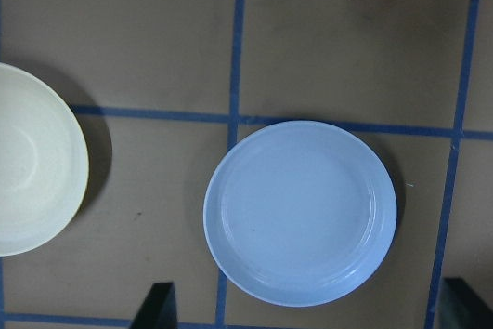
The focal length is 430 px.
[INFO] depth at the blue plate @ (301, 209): 469 mm
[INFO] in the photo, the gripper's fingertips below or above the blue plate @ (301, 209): below
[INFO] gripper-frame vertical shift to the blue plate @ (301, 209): 57 mm down
